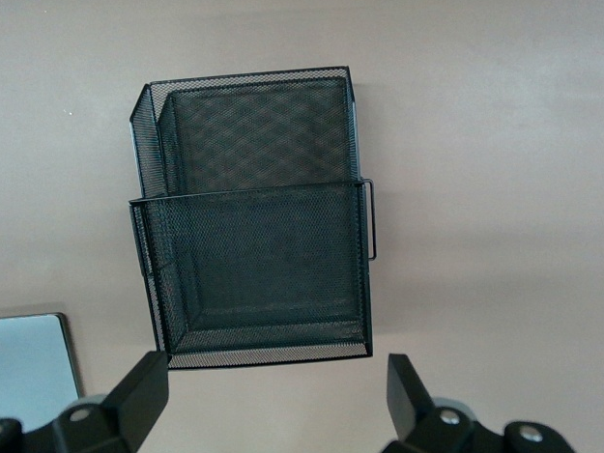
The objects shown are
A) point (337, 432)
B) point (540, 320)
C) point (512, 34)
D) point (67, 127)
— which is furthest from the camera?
point (337, 432)

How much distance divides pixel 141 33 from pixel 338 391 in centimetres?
60.0

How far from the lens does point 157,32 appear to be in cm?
50.3

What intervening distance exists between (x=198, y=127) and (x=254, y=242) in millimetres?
180

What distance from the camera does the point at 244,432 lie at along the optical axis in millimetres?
611

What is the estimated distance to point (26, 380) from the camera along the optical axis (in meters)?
0.600

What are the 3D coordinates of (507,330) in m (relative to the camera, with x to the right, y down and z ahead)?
(0.317, 0.161, 0.568)

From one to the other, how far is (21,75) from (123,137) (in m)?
0.158

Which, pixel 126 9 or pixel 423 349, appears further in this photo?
pixel 423 349

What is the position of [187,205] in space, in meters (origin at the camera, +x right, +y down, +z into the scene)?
(-0.161, -0.030, 0.531)

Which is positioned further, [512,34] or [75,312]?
[75,312]

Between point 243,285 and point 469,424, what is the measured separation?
1.567 ft

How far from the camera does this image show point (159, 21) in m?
0.500

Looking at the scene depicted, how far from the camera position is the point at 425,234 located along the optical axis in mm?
544

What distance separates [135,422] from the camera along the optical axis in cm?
12.2

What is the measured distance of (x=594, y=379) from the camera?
1.901 ft

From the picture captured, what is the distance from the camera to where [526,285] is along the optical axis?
55.4 centimetres

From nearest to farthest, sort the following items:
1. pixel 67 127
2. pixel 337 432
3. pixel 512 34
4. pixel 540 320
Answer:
pixel 512 34
pixel 67 127
pixel 540 320
pixel 337 432

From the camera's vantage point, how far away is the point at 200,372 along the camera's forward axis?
59.3 cm

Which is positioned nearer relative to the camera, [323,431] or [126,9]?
[126,9]

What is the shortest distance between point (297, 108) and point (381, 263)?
0.253 metres

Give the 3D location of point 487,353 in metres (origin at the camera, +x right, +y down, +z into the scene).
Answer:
(0.289, 0.197, 0.575)

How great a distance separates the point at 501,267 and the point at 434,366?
185mm
